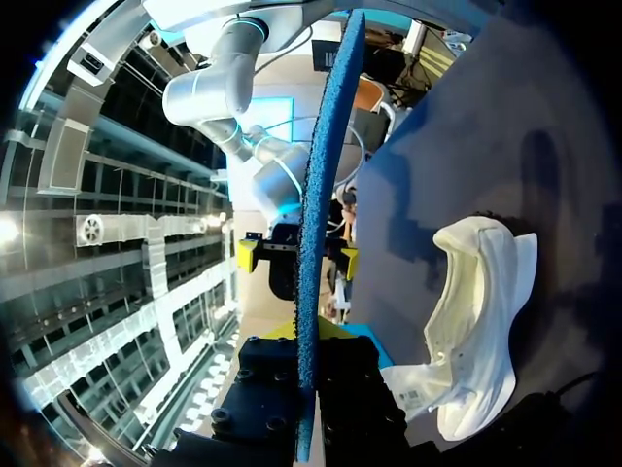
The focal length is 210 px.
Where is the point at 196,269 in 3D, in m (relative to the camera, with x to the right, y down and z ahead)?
(-3.570, 0.995, 5.800)

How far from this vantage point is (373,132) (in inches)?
52.43

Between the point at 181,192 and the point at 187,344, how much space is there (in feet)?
15.254

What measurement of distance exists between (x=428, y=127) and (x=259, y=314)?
2793 millimetres

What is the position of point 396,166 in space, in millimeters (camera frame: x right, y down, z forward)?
(245, -203, 522)

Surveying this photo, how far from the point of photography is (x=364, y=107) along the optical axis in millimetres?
1442

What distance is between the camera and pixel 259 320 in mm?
2617

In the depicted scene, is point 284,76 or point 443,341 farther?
point 284,76

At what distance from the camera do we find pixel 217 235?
22.709 feet

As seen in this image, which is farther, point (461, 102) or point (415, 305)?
point (415, 305)

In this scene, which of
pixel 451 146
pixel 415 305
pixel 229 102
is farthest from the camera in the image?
pixel 415 305

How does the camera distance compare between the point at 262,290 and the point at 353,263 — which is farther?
the point at 262,290

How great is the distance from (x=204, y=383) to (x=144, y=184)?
5.637 m

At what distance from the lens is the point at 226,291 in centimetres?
694.5

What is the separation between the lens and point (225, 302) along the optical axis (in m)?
6.907

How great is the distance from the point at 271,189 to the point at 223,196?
732.5cm

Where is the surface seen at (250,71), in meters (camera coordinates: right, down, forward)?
(-0.119, -0.335, 0.300)

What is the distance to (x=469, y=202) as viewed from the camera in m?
0.238

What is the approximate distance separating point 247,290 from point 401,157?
8.182 ft

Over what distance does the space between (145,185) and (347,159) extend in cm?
492.5

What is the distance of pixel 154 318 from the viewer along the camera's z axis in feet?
11.175

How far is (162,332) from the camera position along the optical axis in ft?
11.798

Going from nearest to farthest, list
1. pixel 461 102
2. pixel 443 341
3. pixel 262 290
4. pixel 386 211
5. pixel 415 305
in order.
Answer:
pixel 443 341
pixel 461 102
pixel 415 305
pixel 386 211
pixel 262 290
